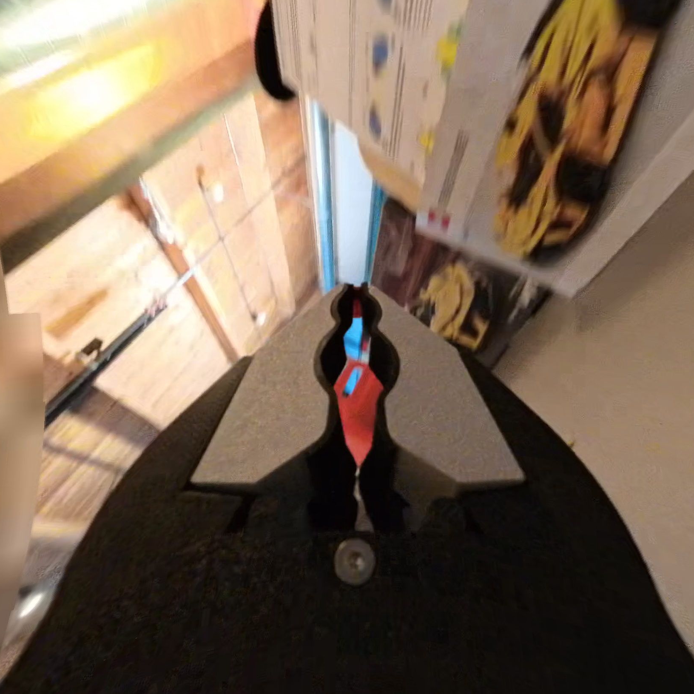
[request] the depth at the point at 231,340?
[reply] The point at 231,340 sits about 4.662 meters away.
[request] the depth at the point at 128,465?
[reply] The point at 128,465 sits about 4.260 meters away.
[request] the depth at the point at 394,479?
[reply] The point at 394,479 sits about 0.074 meters away.
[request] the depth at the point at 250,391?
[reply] The point at 250,391 sits about 0.086 meters away.
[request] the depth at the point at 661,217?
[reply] The point at 661,217 sits about 0.241 meters away.
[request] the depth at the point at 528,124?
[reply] The point at 528,124 sits about 0.259 meters away.
